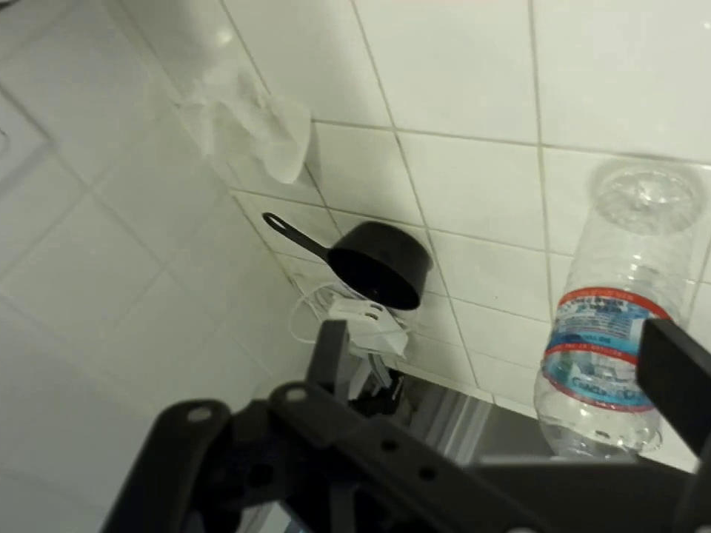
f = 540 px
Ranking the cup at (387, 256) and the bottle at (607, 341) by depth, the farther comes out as the cup.
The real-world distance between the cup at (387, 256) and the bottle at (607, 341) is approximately 23.0 cm.
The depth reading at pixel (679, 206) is 32.4 cm.
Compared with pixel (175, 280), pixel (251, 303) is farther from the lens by 10.2 cm.
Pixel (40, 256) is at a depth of 46.4 cm.
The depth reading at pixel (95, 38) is 45.5 cm.
